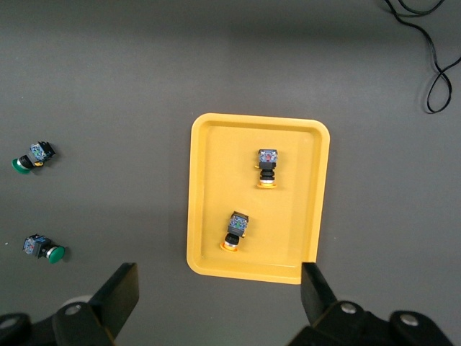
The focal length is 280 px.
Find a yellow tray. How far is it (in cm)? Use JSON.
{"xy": [281, 241], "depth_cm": 58.7}
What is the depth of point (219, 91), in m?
0.556
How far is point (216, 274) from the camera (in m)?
0.584
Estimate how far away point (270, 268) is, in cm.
58.8
